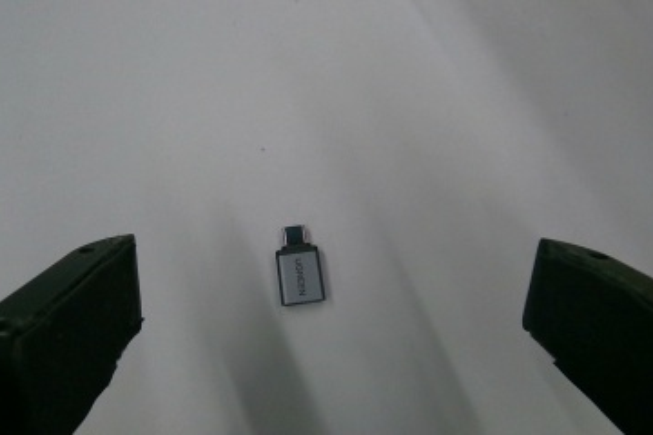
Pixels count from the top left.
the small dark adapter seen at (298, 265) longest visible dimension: 0.027 meters
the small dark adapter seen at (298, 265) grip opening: 0.014 meters
